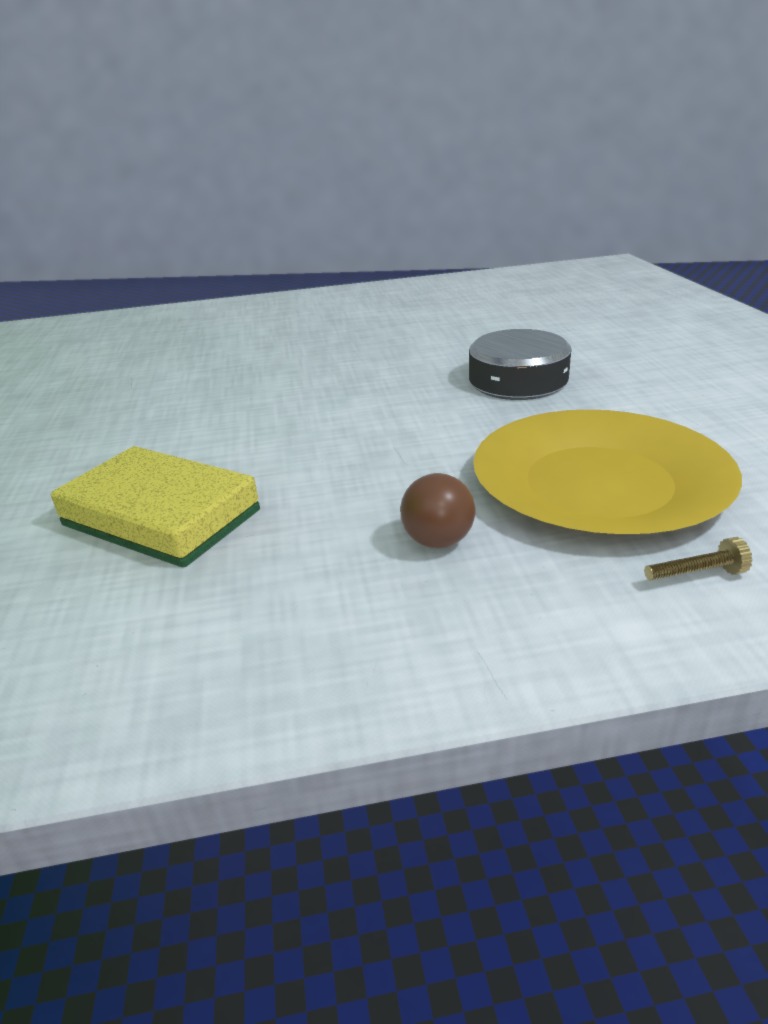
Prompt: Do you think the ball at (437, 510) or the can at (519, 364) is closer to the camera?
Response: the ball

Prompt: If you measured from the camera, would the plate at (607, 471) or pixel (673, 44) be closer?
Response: the plate at (607, 471)

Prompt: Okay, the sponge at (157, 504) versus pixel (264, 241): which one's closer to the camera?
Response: the sponge at (157, 504)

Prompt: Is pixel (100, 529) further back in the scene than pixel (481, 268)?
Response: no

